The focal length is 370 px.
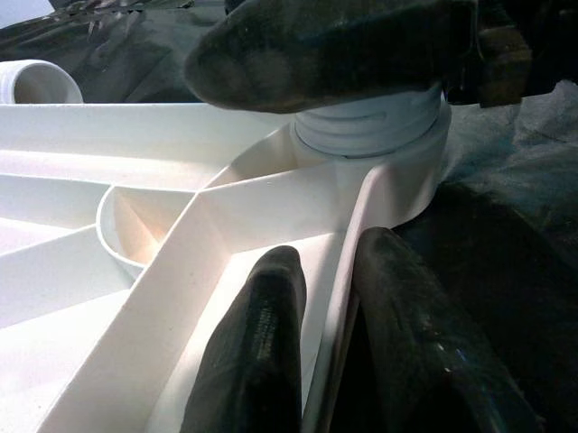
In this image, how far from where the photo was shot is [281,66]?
7.9 centimetres

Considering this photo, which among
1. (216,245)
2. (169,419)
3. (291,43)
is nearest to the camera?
(291,43)

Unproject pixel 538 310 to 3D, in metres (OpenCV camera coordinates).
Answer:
(0.065, 0.025, 0.096)

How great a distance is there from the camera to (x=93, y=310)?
141mm

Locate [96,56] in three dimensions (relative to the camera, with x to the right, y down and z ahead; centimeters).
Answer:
(-19.1, -15.3, 34.8)

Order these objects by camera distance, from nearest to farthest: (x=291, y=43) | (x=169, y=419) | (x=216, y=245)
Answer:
1. (x=291, y=43)
2. (x=169, y=419)
3. (x=216, y=245)

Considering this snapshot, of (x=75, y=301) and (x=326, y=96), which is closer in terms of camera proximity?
(x=326, y=96)

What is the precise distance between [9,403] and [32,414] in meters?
0.011

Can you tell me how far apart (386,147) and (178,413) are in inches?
3.97

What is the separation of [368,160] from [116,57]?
319 mm

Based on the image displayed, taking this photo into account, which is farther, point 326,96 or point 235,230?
point 235,230

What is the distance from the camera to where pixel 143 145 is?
0.612ft

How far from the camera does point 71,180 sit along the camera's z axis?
0.151 m

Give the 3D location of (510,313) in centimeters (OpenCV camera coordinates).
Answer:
(5.8, 2.6, 9.7)

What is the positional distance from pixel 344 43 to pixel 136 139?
14.4cm

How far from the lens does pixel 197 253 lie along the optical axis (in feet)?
0.414

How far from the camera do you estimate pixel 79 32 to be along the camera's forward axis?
0.404 meters

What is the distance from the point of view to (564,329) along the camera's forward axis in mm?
91

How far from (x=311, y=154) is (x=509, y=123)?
0.090 metres

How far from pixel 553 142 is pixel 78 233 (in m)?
0.181

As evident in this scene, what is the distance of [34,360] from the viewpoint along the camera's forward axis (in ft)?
0.431

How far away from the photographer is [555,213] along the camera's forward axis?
0.383 ft

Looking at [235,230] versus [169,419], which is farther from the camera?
[235,230]
